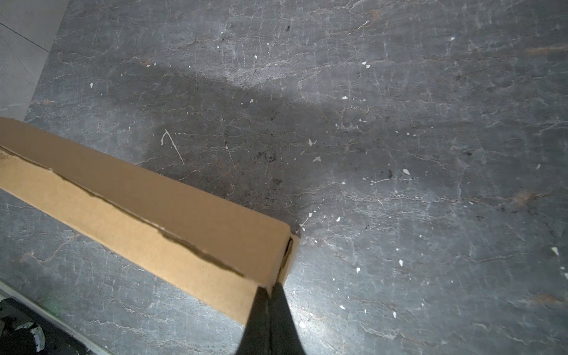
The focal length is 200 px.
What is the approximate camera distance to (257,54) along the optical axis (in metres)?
0.319

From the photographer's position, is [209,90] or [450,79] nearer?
[450,79]

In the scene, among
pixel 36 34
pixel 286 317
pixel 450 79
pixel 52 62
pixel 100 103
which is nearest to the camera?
pixel 286 317

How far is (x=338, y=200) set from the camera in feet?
0.873

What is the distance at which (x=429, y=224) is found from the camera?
0.791ft

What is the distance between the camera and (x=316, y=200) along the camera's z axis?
272 millimetres

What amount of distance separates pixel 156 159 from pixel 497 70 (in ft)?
1.607

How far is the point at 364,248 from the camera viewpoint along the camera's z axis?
0.828ft

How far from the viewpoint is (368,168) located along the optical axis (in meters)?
0.263

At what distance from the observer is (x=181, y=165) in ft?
1.059

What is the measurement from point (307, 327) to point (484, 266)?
8.47 inches

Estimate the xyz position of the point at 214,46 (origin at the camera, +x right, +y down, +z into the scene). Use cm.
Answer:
(-9.8, -20.9, 33.8)

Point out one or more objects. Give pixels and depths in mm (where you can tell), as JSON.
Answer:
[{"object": "paper box", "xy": [147, 197]}, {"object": "dark grey veined tabletop", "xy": [415, 138], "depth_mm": 256}]

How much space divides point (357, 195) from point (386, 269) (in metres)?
0.090

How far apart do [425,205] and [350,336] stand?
176 millimetres

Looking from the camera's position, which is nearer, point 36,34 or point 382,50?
point 382,50

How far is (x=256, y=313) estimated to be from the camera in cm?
7.2

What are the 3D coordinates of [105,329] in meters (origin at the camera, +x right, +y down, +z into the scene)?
(-0.262, 0.224, 0.315)
